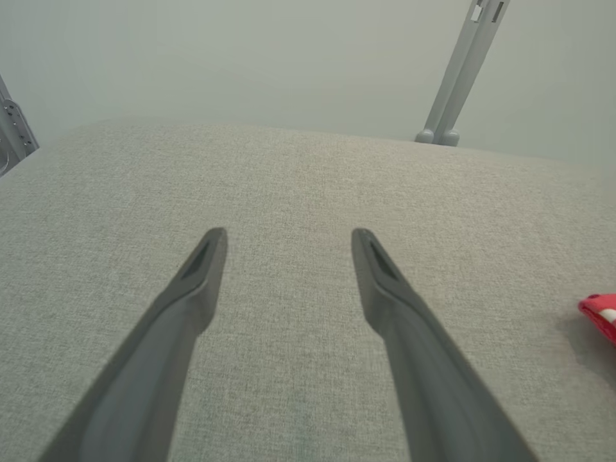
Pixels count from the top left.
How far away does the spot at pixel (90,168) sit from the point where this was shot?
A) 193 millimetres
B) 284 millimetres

B) 284 millimetres

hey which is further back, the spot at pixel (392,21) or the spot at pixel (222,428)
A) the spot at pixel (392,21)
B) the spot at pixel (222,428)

A) the spot at pixel (392,21)

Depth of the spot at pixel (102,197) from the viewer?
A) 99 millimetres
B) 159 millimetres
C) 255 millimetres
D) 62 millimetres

C) 255 millimetres

